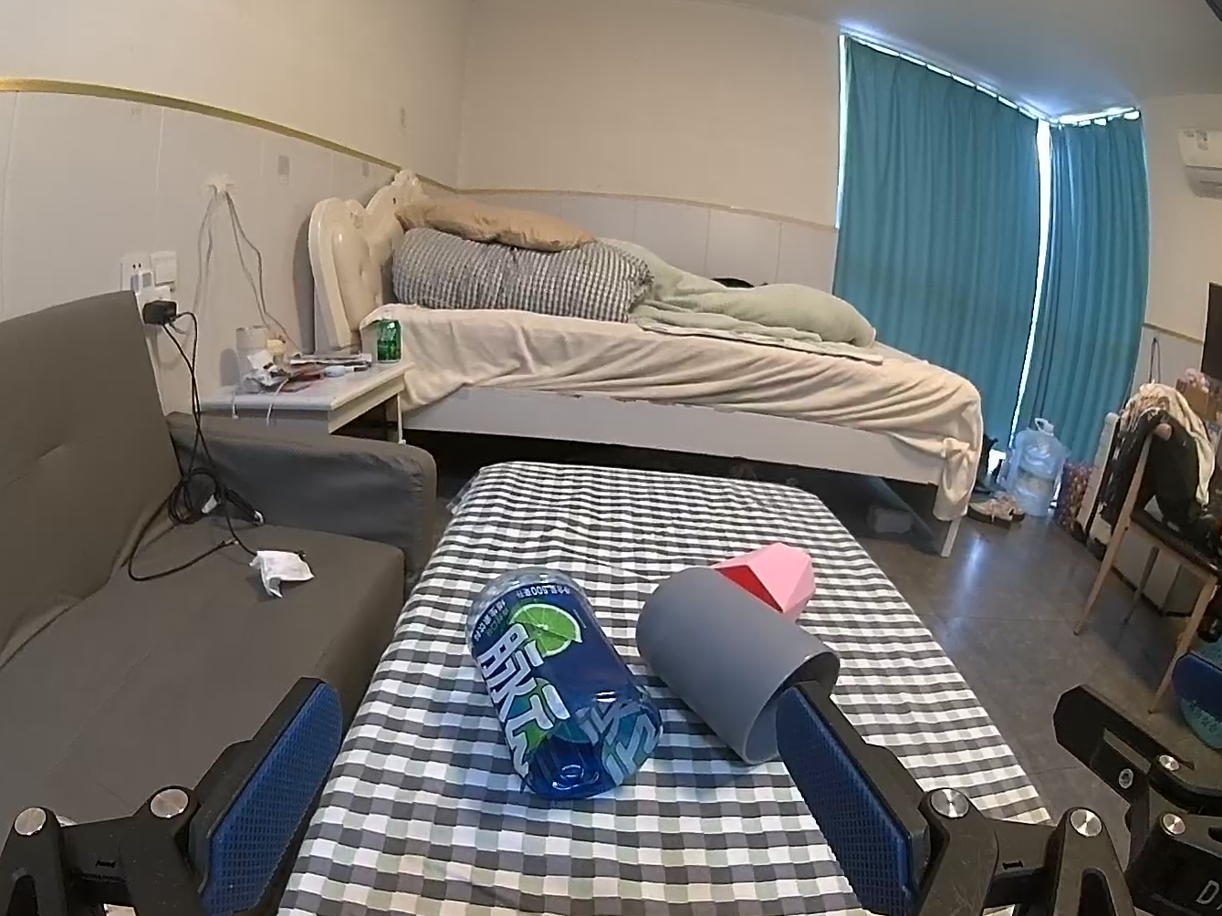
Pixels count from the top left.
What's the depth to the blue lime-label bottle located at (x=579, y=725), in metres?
0.211
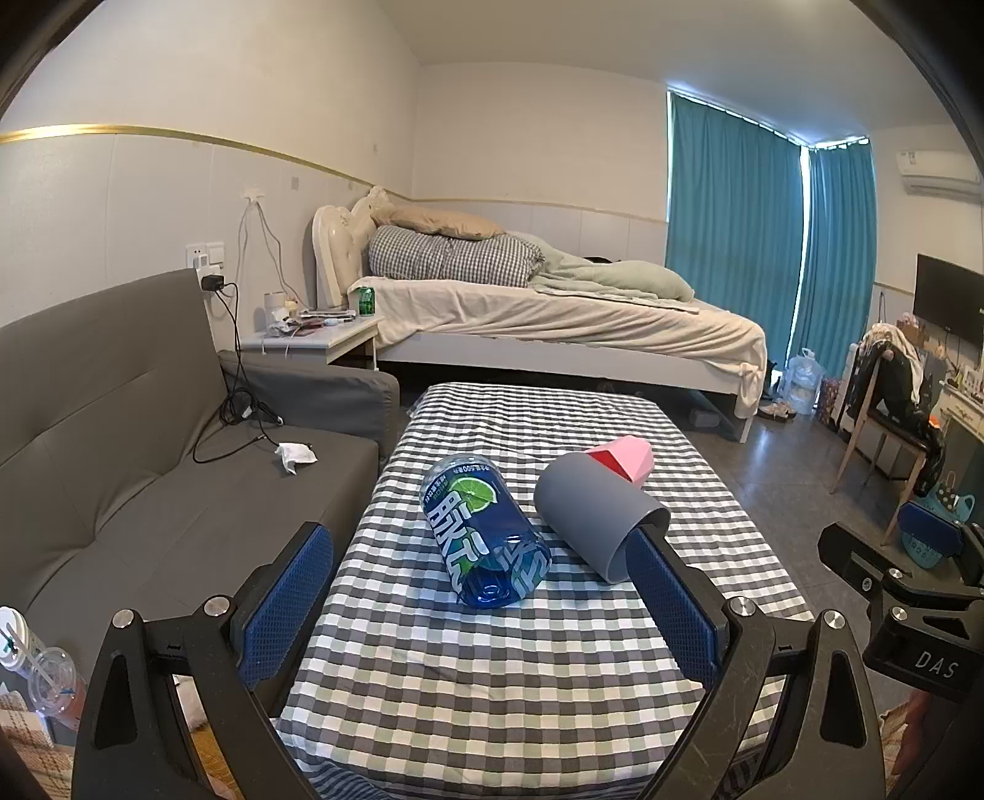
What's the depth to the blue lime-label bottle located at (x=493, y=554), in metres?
0.215
